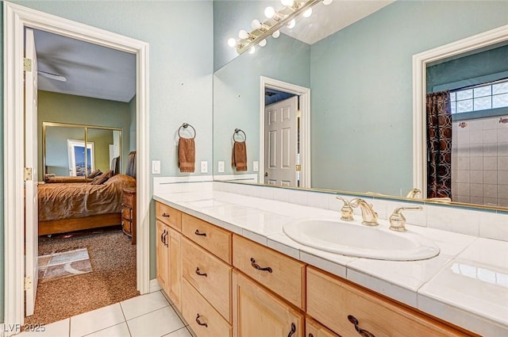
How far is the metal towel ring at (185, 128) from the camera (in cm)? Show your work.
Edge pixels: (177, 130), (196, 130)
Physical span ~ 17.0 cm
Apparent span = 196 - 177 = 19 px
Focal length ~ 240 px
Distance from the camera = focal length * physical span / apparent span = 240 * 17.0 / 19 = 214.7 cm
